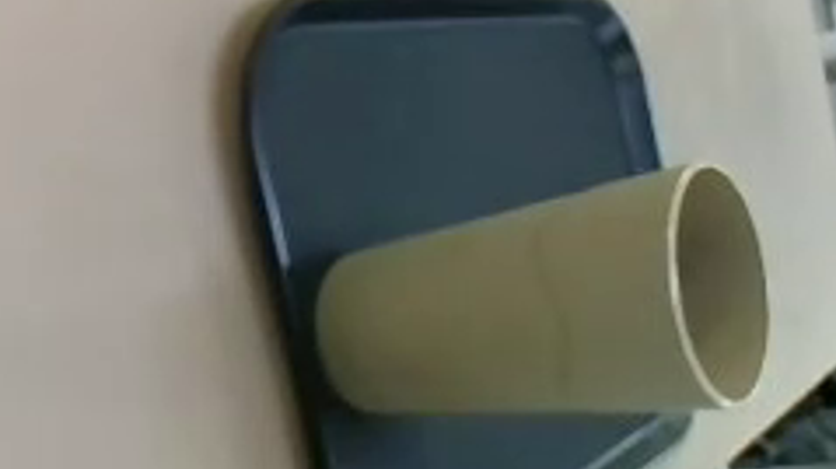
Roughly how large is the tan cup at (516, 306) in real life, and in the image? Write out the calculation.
Physical size ≈ 16.7 cm
Endpoints: (321, 328), (762, 279)
Size in the image = sqrt((762 - 321)^2 + (328 - 279)^2) = 444 px
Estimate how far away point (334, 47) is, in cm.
50.7
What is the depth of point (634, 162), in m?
0.733
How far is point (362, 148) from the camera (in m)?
0.517
